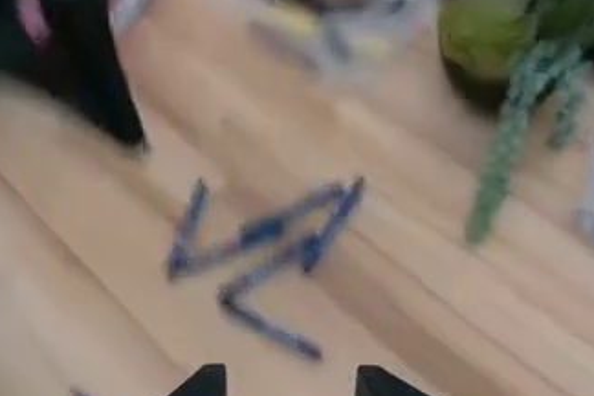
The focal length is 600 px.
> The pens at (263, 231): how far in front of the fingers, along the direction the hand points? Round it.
~14 inches.
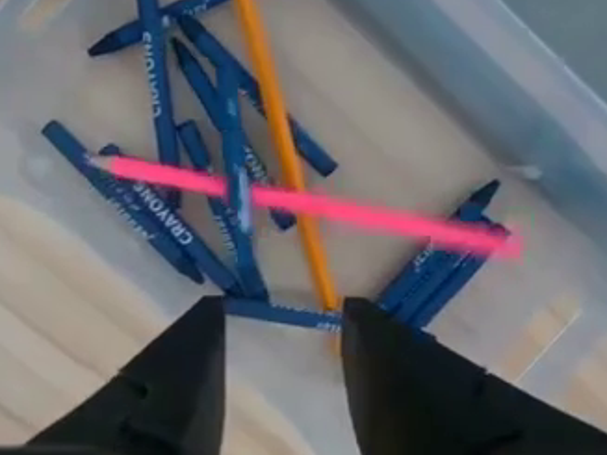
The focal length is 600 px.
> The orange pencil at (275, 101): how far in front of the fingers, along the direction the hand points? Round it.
~5 inches.
